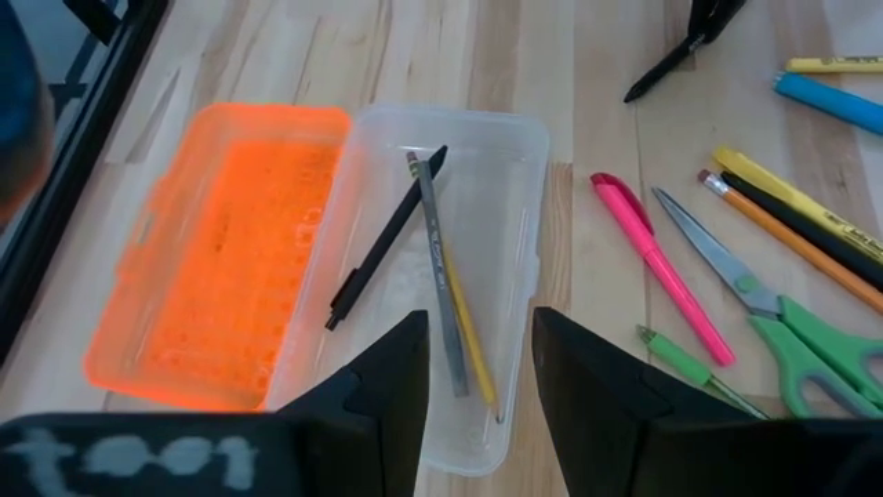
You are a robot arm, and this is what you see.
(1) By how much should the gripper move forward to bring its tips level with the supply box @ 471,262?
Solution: ~177 millimetres
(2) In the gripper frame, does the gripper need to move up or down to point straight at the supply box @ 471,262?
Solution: down
